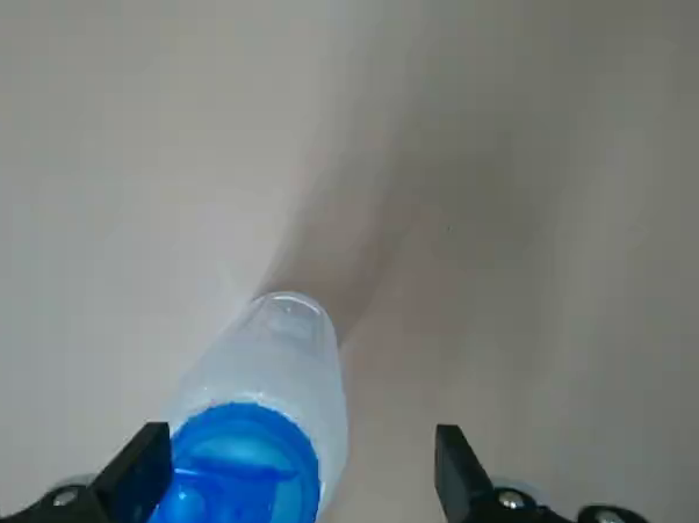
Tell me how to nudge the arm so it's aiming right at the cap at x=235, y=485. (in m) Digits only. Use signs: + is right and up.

(-0.024, -0.017)

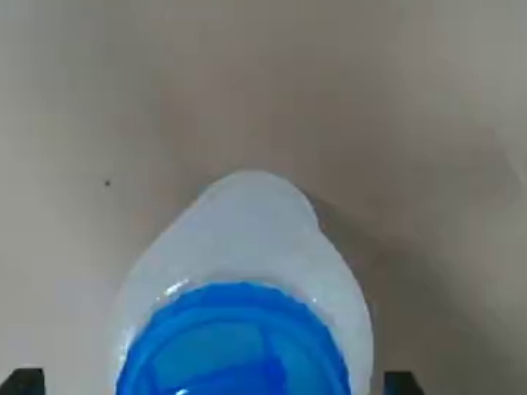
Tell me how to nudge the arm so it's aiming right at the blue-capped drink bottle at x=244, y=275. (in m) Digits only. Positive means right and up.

(0.007, 0.027)

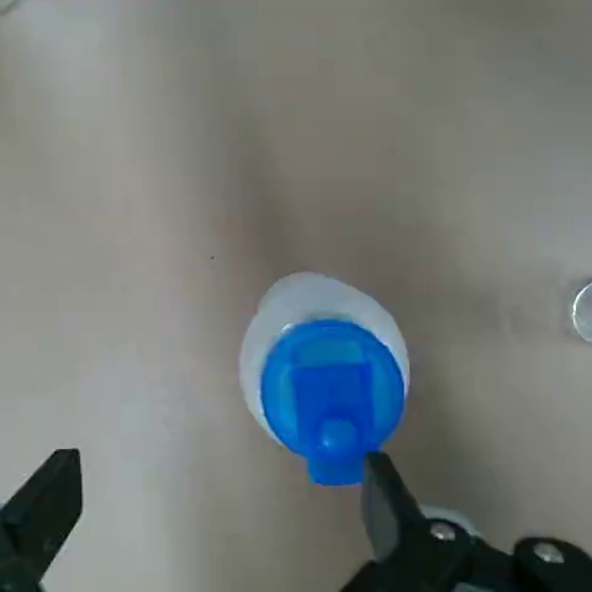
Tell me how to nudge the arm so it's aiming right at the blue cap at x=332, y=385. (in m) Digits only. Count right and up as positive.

(0.042, 0.011)

